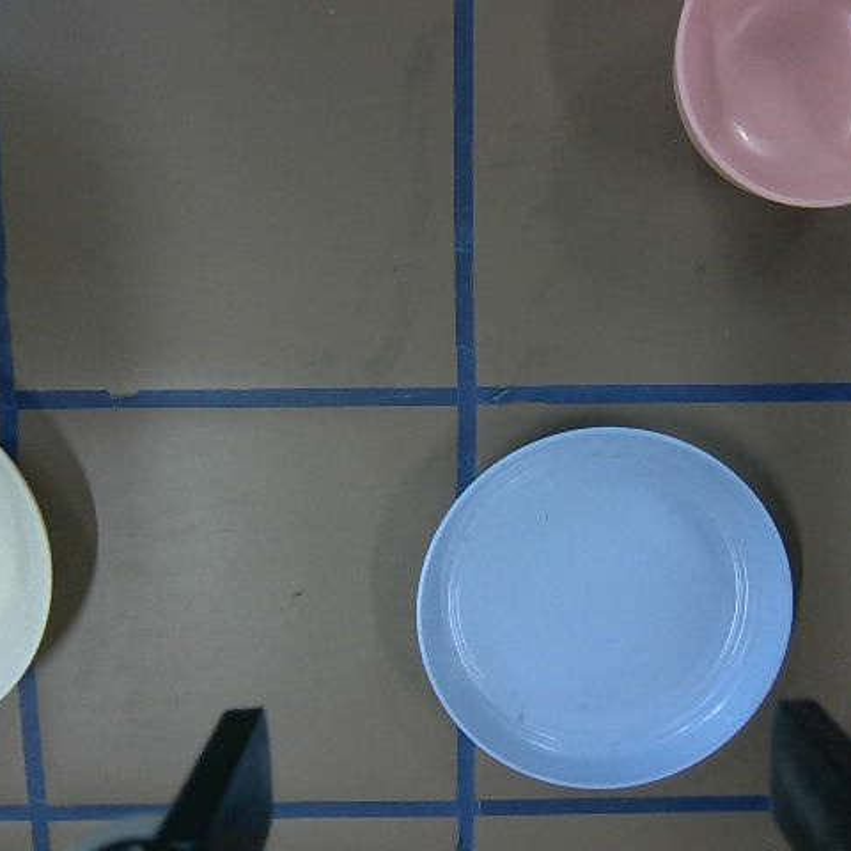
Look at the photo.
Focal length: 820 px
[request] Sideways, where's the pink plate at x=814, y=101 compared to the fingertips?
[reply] Right 16.9 centimetres
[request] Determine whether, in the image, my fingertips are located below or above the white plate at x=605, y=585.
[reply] Below
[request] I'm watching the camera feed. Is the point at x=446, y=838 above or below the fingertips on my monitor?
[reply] Below
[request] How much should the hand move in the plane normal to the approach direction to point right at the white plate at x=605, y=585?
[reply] Right 7.1 centimetres, down 6.4 centimetres
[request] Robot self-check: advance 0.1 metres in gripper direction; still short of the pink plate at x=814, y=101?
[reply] Yes
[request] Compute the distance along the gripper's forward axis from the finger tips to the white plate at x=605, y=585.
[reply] 29.2 centimetres
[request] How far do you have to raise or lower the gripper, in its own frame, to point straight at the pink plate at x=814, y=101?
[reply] Up 19.2 centimetres
